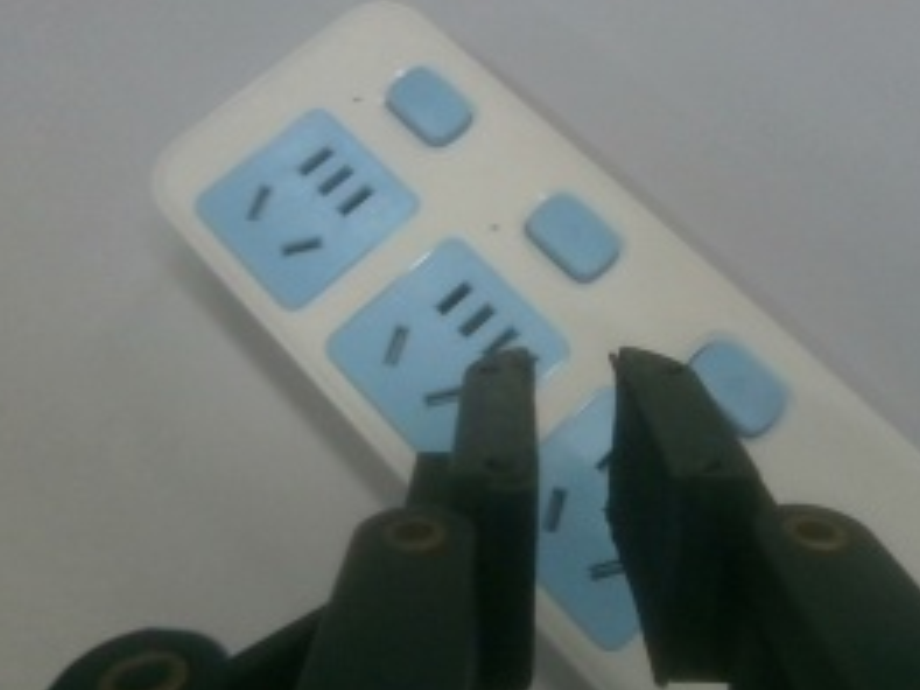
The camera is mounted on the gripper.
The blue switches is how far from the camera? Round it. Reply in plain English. The blue switches sit 15cm from the camera.
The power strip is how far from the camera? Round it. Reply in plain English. The power strip sits 15cm from the camera.
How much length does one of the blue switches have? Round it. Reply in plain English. The longest visible dimension of one of the blue switches is 2cm.
